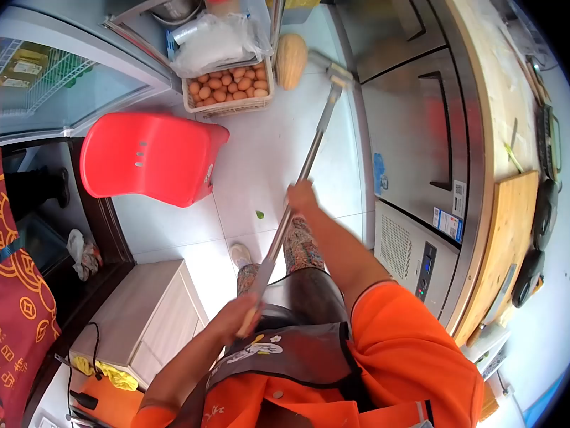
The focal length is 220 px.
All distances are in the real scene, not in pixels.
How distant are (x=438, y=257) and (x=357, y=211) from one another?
2.106 feet

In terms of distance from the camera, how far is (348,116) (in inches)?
40.91

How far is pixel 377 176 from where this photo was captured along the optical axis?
964mm

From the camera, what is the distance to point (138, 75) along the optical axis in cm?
43.9

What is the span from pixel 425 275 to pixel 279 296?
542 millimetres

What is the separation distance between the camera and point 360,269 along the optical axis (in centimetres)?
32.8

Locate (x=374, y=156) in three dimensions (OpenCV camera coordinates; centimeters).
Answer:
(42.6, -27.1, 94.9)

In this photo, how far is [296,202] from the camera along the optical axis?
0.526m

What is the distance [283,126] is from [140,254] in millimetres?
1134

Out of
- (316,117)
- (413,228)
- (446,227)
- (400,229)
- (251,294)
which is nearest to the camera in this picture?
(251,294)

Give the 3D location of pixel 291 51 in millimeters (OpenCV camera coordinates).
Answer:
(48, -721, 776)

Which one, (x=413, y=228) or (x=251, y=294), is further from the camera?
(x=413, y=228)

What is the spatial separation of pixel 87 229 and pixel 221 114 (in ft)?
3.317

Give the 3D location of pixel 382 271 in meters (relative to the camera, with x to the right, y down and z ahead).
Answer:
(0.155, 0.087, 0.312)

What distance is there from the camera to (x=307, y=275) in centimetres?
64.9

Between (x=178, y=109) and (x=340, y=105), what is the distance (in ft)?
2.662

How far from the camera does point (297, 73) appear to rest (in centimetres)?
86.4

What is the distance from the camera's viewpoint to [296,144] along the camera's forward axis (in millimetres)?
1045

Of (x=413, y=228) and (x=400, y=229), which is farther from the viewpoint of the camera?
(x=400, y=229)

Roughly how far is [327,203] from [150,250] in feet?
3.593

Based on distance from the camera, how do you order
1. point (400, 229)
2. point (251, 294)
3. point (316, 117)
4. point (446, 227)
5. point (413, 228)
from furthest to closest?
point (316, 117)
point (400, 229)
point (413, 228)
point (446, 227)
point (251, 294)

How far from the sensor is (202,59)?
1.753 feet
